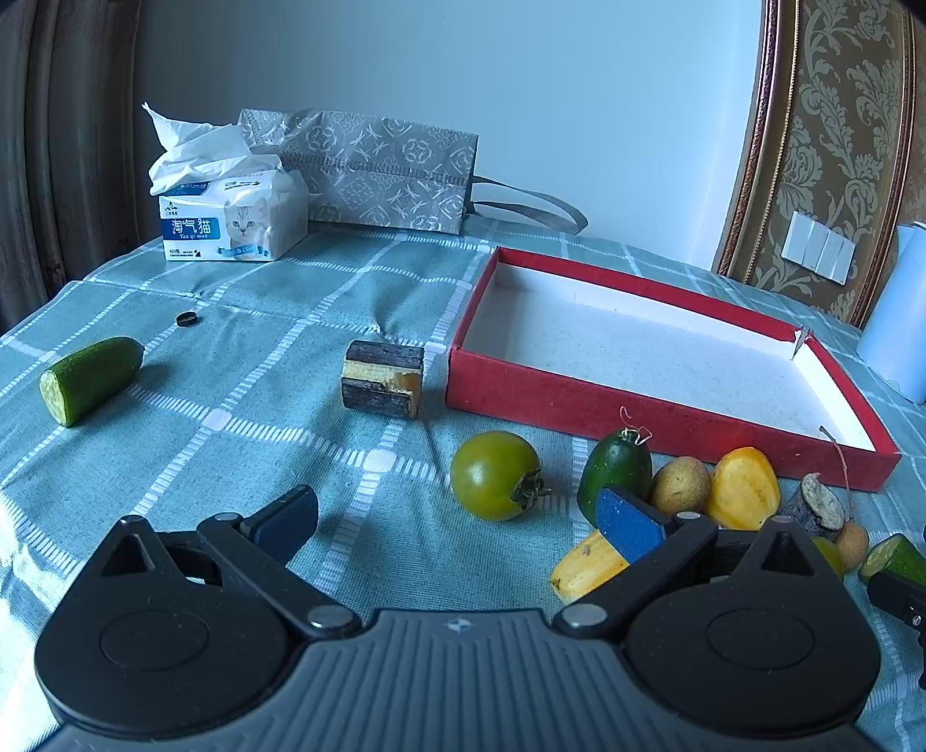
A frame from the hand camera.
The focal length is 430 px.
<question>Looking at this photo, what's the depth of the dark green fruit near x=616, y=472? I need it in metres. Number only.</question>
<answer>0.16</answer>
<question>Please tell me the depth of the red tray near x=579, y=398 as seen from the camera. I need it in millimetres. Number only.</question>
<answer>198</answer>
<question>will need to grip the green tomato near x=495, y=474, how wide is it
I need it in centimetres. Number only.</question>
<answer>3</answer>
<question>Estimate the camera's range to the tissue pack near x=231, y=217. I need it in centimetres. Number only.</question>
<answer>33</answer>
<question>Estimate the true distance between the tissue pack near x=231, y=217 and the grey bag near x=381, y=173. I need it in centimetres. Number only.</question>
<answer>18</answer>
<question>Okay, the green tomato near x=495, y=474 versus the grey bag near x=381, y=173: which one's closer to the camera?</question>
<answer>green tomato</answer>
